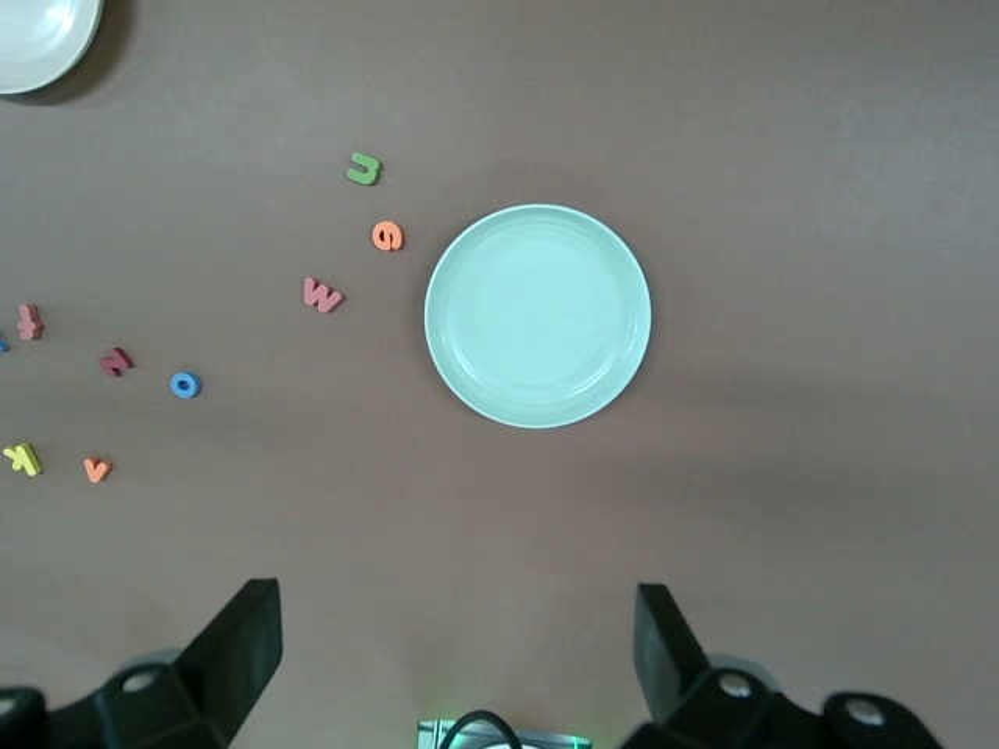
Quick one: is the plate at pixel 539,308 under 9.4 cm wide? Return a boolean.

false

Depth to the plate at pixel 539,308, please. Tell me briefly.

Approximately 54.8 cm.

